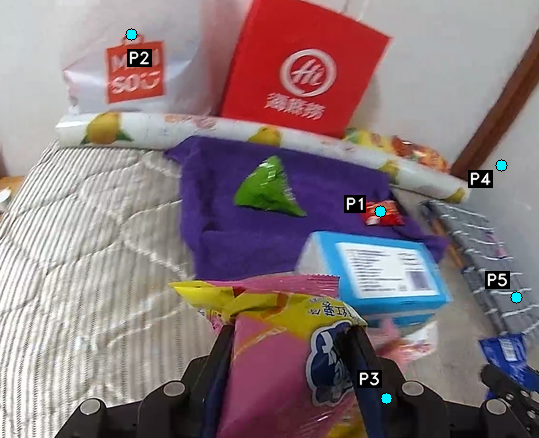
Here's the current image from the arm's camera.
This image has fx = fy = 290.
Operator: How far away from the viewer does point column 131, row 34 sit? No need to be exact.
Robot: 305 millimetres.
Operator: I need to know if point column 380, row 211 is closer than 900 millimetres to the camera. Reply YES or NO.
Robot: YES.
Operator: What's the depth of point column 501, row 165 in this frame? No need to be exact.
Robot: 618 millimetres.
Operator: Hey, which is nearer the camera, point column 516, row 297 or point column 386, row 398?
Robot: Point column 386, row 398.
